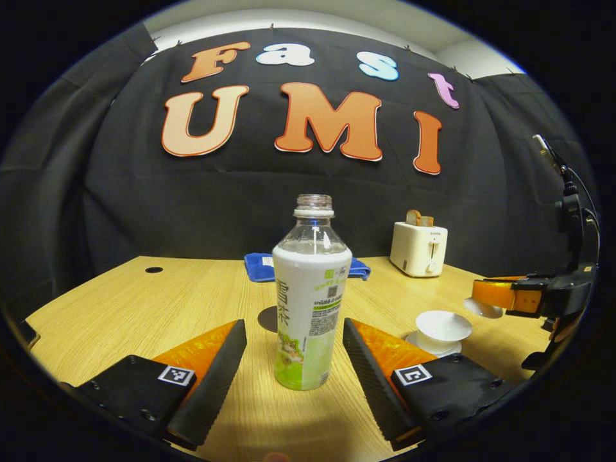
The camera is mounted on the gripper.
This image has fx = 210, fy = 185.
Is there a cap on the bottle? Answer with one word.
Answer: No
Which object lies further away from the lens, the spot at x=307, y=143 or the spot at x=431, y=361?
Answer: The spot at x=307, y=143
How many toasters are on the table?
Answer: There is one toaster on the table.
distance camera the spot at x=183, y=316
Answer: 26.3 cm
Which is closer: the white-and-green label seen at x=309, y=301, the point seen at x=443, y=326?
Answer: The white-and-green label
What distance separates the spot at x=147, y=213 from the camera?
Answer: 52.7 cm
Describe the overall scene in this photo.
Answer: A clear plastic bottle with a white and green label stands on a light wooden table between two black and orange gripper fingers. Behind it are a blue cloth and a white toaster, with a small white dish off to the right. A black curtain in the background carries large colourful letters.
